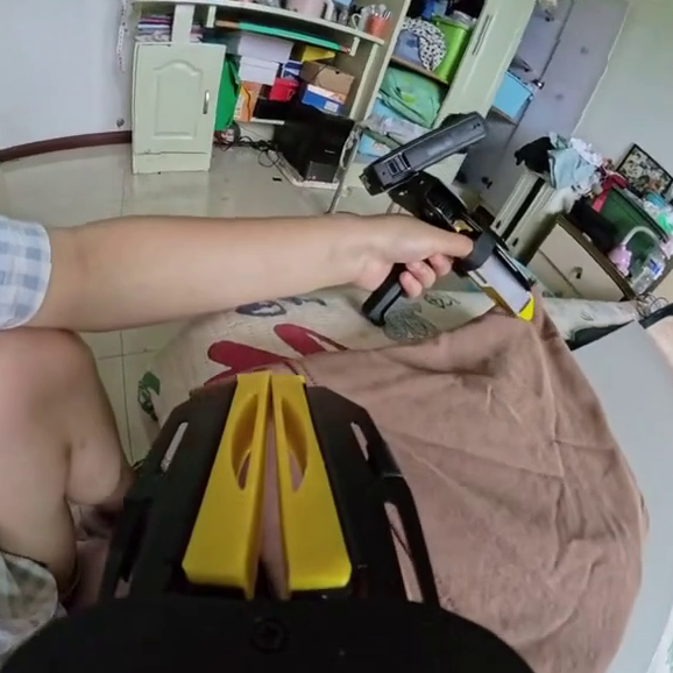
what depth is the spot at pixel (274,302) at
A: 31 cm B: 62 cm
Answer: A
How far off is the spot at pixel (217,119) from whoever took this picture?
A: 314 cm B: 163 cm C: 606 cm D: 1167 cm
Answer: B
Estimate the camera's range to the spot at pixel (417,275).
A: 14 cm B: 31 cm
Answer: B
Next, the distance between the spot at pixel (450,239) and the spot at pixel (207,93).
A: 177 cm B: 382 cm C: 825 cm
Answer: A
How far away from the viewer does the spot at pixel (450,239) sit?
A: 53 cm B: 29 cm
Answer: B
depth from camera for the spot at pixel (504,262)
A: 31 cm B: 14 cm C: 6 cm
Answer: A
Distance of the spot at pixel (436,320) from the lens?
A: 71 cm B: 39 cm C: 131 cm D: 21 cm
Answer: B
